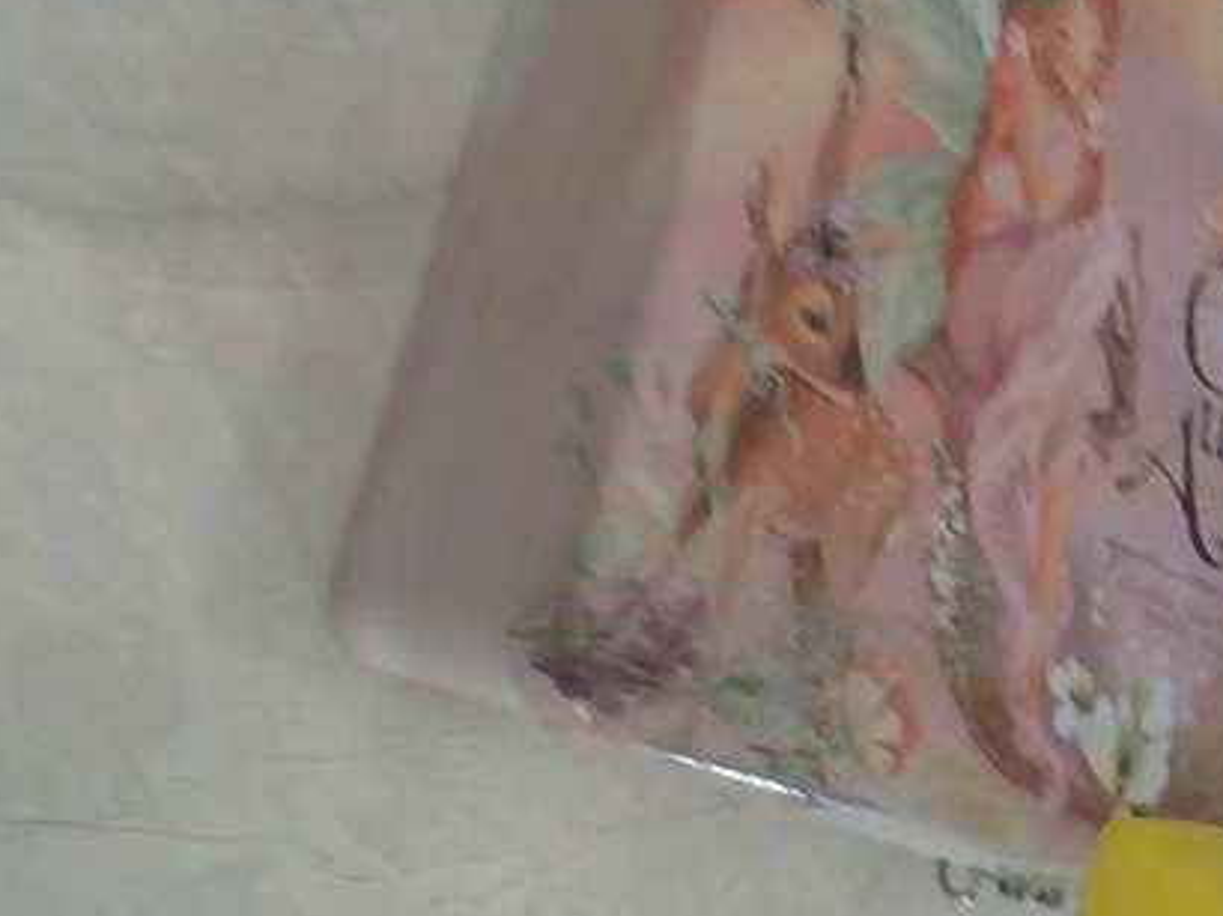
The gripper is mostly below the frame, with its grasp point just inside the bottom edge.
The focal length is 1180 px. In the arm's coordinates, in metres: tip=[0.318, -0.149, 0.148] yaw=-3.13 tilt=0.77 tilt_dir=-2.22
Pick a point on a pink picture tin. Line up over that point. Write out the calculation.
Pink picture tin: at (923, 416)
Where the gripper would land: (110, 731)
Offset right in the picture ≈ 0.102 m
Offset up in the picture ≈ 0.050 m
Picture right, in the arm's axes = (cos(yaw), sin(yaw)) = (cos(-3.13), sin(-3.13)) = (-1.000, -0.012)
Picture up, in the arm's axes = (-sin(yaw), cos(yaw)) = (0.012, -1.000)
Move = offset right × picture right + offset up × picture up = 0.102 × (-1.000, -0.012) + 0.050 × (0.012, -1.000) = (-0.101, -0.051) m
Target = tip + move = (0.318, -0.149) + (-0.101, -0.051) = (0.217, -0.200) m
Distance to move = √((-0.101)² + (-0.051)²) = 0.113 m
Lined up before the move (within 0.02 m)? 0.113 ≥ 0.02, so no
